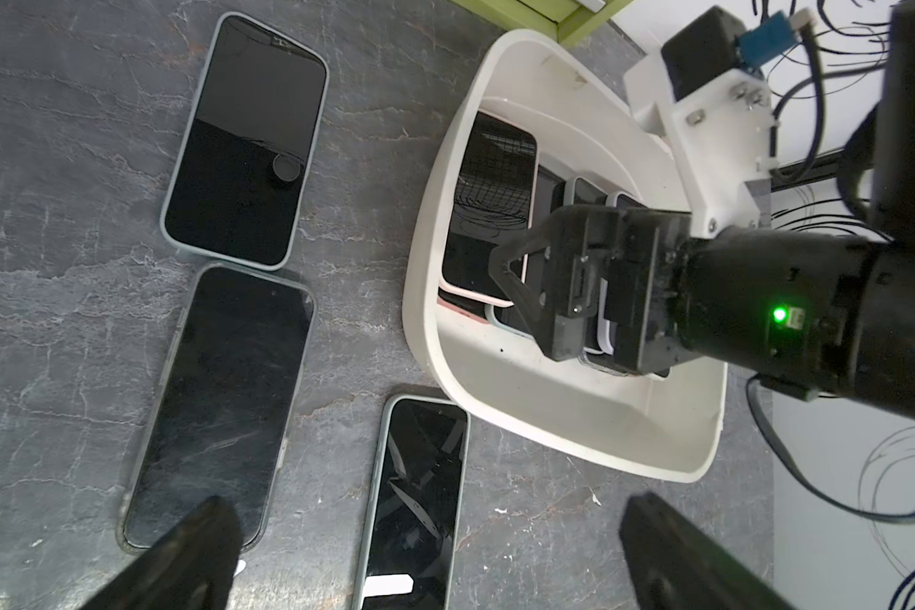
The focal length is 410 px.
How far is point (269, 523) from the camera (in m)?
0.26
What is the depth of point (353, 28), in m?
0.32
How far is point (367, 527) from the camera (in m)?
0.28
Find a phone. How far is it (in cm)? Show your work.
Position in the image: (242, 167)
Endpoints: (218, 257), (284, 35)
Span in the image = sqrt((284 - 218)**2 + (257 - 35)**2) = 232 px
Actual span ~ 15.3 cm
Depth = focal length * actual span / span in the image = 410 * 15.3 / 232 = 27.0 cm
